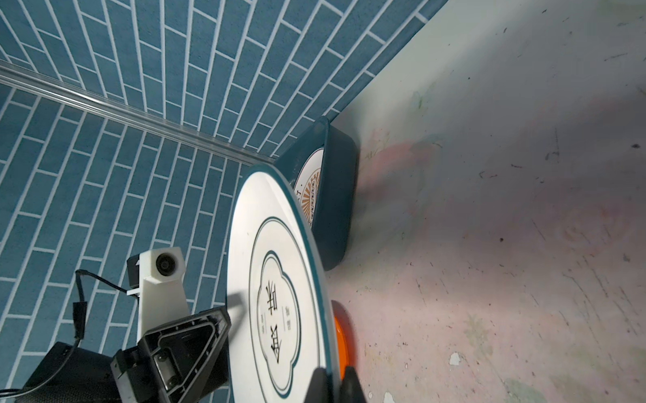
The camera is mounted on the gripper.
nearer to lens (pixel (439, 302) / pixel (44, 54))	pixel (439, 302)
the teal plastic bin depth from viewpoint	42.0cm
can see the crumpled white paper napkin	NO
